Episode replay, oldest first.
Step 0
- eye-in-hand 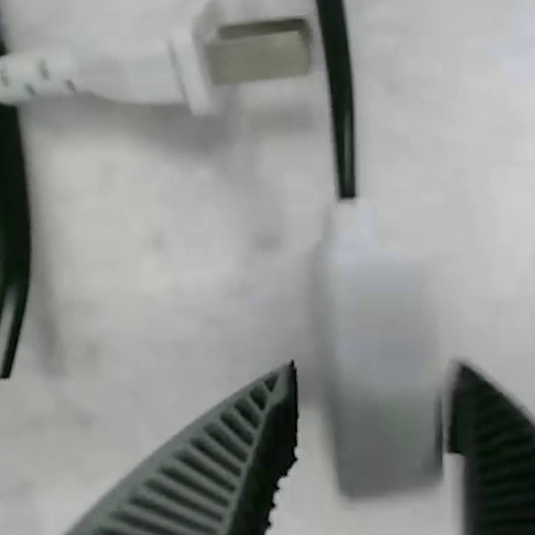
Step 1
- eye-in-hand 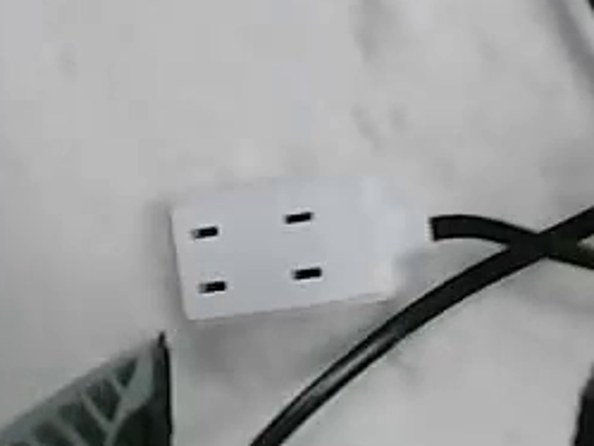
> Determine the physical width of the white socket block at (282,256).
27 mm.
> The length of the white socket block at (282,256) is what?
56 mm.
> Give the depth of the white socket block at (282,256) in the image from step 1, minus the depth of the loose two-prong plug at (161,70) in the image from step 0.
133 mm.
